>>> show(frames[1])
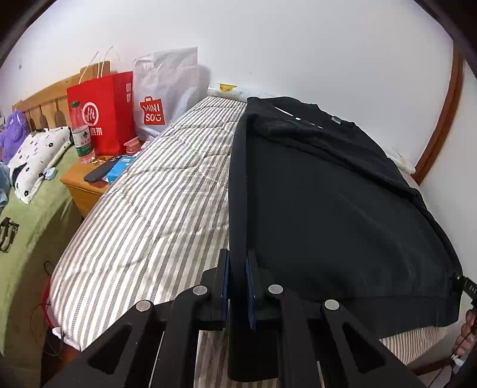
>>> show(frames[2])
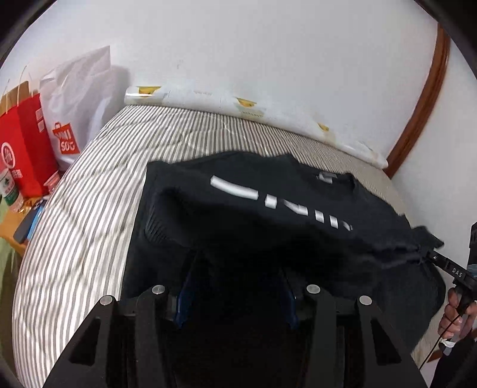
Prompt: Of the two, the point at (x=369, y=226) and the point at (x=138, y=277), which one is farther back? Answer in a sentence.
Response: Seen from the camera, of the point at (x=369, y=226) and the point at (x=138, y=277) the further one is the point at (x=369, y=226).

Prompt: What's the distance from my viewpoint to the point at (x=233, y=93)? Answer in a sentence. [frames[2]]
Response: The point at (x=233, y=93) has a depth from the camera of 16.0 in.

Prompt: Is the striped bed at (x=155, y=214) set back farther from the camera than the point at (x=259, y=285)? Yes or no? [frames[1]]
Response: Yes

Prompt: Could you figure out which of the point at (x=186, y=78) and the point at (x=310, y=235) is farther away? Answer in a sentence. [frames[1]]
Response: Seen from the camera, of the point at (x=186, y=78) and the point at (x=310, y=235) the further one is the point at (x=186, y=78).

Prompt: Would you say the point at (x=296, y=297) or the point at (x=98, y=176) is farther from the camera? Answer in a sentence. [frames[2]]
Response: Of the point at (x=296, y=297) and the point at (x=98, y=176), the camera is farther from the point at (x=98, y=176).

